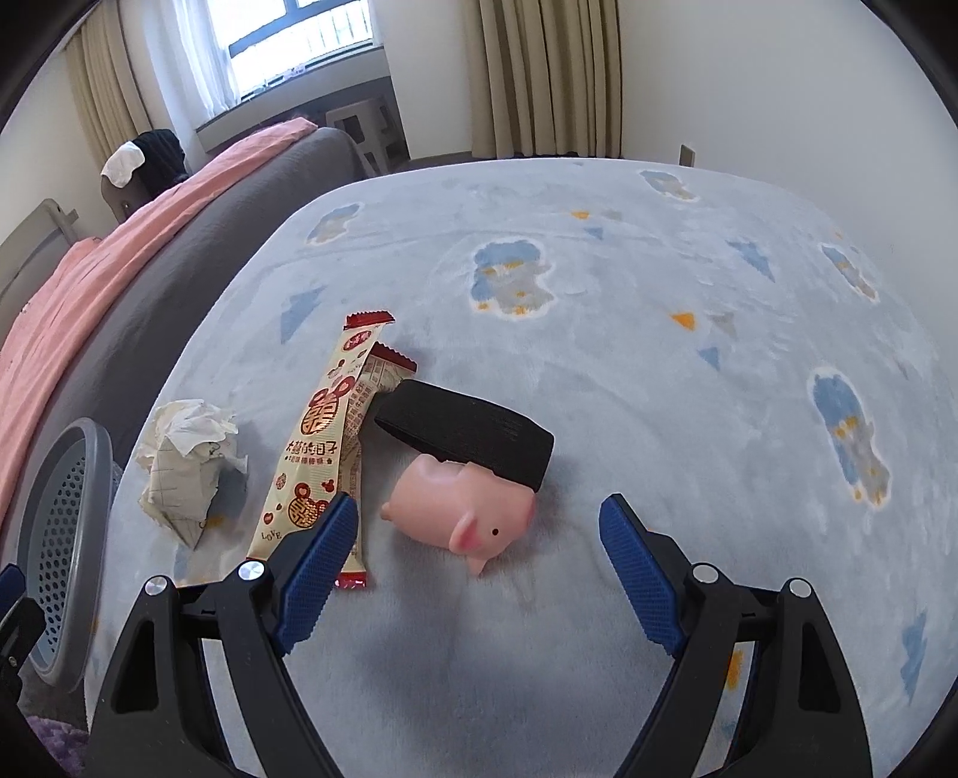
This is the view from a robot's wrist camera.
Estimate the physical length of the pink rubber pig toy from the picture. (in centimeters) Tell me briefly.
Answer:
Around 4.2 cm long.
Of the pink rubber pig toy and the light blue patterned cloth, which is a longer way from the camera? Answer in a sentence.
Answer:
I think the light blue patterned cloth.
